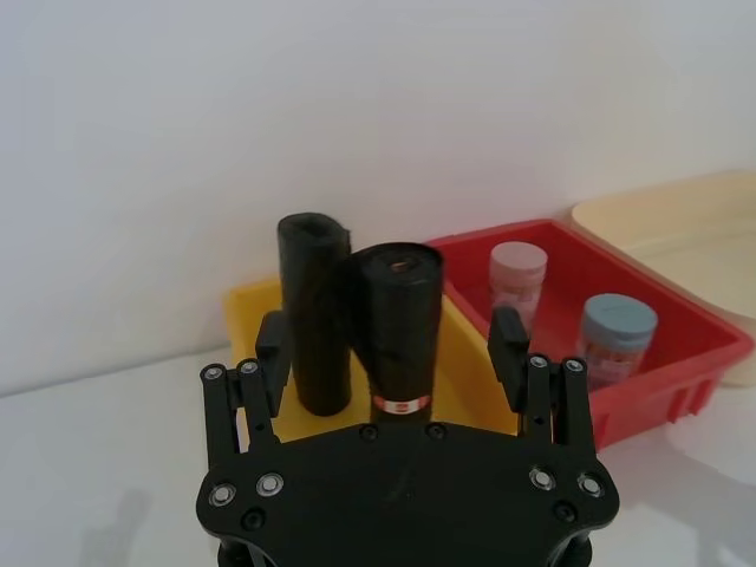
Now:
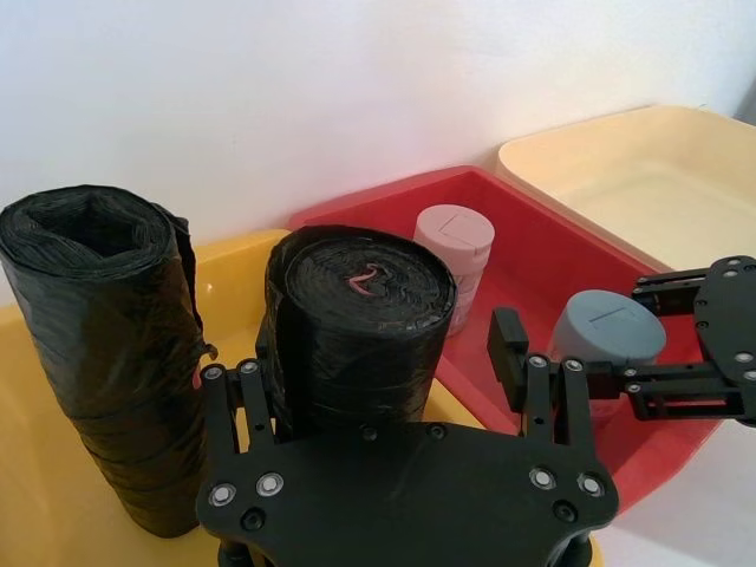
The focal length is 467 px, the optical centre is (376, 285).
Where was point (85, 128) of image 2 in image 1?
[298, 192]
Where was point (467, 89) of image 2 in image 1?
[542, 163]
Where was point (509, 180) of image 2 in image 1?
[578, 229]
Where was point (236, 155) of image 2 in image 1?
[375, 208]
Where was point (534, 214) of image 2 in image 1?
[592, 254]
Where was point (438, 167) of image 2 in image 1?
[522, 219]
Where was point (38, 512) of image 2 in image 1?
hidden
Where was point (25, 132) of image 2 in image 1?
[272, 194]
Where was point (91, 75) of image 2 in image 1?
[304, 165]
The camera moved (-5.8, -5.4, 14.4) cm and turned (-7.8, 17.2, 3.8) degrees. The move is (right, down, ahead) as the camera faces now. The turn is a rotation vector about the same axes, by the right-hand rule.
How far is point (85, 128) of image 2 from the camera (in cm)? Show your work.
In image 1: (298, 192)
Lens distortion: small
With the camera's turn undone = (298, 192) rotated by (7.8, -17.2, -3.8) degrees = (125, 120)
Disparity in x = 125 - 85 = 40 px
Pixels from centre = 125 - 376 = -251 px
Depth = (focal length × move right - pixels from centre × move ahead) / disparity = (467 × (-5.8) - (-251) × 14.4) / 40 = (-2708.6 - (-3614.4)) / 40 = 905.8 / 40 = 22.6 cm
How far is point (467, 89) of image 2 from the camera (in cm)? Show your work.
In image 1: (542, 163)
Lens distortion: small
With the camera's turn undone = (542, 163) rotated by (7.8, -17.2, -3.8) degrees = (389, 95)
Disparity in x = 389 - 467 = -78 px
Pixels from centre = 389 - 376 = 13 px
Depth = (focal length × move right - pixels from centre × move ahead) / disparity = (467 × (-5.8) - 13 × 14.4) / (-78) = (-2708.6 - 187.2) / (-78) = -2895.8 / (-78) = 37.1 cm
